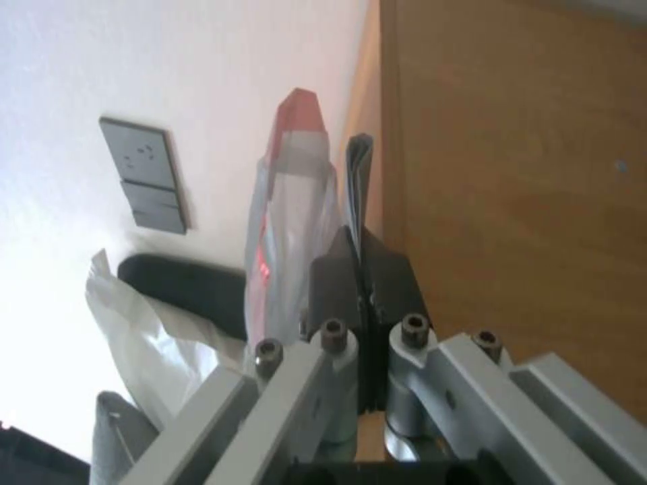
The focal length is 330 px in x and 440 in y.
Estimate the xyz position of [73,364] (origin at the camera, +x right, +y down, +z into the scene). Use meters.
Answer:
(-0.826, 0.305, 1.066)

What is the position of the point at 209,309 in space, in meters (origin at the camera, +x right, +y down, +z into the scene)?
(-0.231, 0.103, 0.659)

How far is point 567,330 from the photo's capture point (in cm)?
15.0

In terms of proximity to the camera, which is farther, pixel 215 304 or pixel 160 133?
pixel 215 304

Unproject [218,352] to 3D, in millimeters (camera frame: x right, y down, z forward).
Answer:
(-194, 153, 600)

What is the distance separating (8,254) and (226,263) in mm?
484

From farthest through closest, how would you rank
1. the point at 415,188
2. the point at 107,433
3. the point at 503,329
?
1. the point at 107,433
2. the point at 415,188
3. the point at 503,329

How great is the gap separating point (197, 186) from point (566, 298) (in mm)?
486

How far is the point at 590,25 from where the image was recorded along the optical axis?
11.65 inches

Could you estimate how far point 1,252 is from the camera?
0.686m

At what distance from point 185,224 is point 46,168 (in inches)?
8.64

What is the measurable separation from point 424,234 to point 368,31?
0.640 feet

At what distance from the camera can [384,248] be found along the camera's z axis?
0.433ft

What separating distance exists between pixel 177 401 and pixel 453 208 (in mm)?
594

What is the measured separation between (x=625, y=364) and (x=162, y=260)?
0.682 meters

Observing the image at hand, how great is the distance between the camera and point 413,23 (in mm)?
248

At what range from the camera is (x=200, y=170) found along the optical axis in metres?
0.491

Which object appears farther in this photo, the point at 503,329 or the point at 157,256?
the point at 157,256

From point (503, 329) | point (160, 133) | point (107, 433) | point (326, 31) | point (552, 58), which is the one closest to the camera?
point (503, 329)

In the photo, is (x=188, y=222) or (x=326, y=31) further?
(x=188, y=222)

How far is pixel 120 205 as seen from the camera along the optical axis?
1.838ft

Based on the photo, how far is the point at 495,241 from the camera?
0.547 feet

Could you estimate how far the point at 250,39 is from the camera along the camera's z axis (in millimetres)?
359
